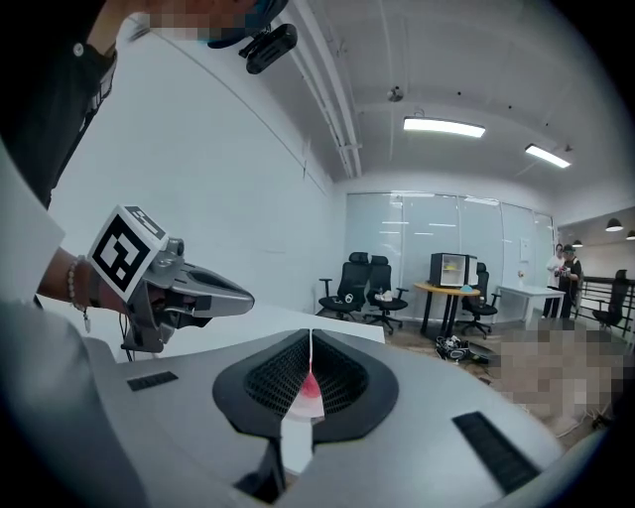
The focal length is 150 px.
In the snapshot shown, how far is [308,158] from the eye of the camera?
1721 millimetres

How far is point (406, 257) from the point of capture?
235.8 cm

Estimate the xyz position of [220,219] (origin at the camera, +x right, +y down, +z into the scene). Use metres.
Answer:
(-0.576, -0.194, 0.790)

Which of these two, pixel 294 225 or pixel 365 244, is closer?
pixel 294 225

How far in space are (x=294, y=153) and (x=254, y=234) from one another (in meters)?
1.022

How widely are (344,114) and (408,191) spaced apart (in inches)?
68.21

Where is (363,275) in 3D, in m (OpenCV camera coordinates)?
(0.682, 0.341, 2.160)

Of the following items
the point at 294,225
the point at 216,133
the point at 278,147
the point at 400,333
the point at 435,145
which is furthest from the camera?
the point at 435,145

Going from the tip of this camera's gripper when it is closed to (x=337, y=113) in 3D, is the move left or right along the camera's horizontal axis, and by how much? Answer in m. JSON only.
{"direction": "right", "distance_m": 0.238}

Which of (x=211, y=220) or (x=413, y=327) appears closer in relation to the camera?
(x=211, y=220)

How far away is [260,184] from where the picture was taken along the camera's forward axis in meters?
1.058

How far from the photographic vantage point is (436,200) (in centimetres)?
216.3

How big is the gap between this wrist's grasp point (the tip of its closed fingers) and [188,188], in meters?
0.887

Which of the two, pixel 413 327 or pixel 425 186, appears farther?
pixel 425 186

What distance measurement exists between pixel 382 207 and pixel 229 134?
2.476 m

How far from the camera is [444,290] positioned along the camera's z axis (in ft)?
5.047

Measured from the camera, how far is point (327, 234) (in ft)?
8.446

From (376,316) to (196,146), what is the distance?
2807mm

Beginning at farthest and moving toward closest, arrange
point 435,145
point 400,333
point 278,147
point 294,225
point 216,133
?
point 435,145, point 400,333, point 294,225, point 278,147, point 216,133

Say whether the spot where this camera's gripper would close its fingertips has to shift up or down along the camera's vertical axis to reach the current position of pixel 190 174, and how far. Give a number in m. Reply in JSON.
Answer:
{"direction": "up", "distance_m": 0.453}

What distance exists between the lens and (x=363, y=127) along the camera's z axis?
2164 mm

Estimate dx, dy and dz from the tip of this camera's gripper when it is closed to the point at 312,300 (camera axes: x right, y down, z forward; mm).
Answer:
(-77, 647, 2029)

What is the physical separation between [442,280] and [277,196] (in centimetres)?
221.2

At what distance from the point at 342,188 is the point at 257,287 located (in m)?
2.390

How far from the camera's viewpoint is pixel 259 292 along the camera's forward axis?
1136 mm

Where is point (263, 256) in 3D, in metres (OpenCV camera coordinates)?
(-0.436, 0.032, 1.162)

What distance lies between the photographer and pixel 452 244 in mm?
2054
